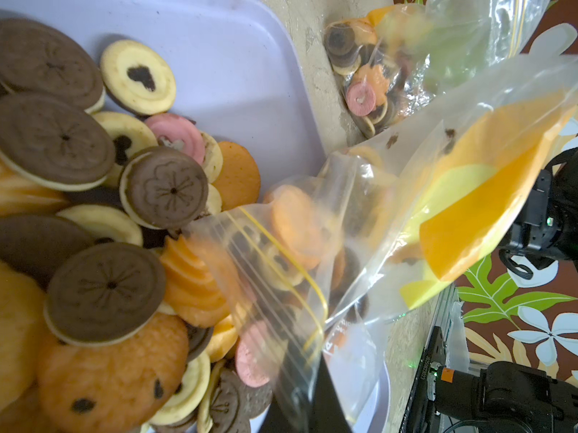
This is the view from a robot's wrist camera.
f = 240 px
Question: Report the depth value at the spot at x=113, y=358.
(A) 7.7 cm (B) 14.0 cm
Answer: A

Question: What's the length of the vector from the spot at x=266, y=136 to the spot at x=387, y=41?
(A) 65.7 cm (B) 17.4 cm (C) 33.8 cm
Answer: B

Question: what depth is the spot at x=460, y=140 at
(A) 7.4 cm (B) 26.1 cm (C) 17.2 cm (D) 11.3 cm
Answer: D

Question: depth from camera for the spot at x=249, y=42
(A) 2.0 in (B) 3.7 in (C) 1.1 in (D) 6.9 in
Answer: D

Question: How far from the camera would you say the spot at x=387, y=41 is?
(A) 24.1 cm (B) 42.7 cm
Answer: A

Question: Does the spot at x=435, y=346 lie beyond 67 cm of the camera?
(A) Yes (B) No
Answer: B

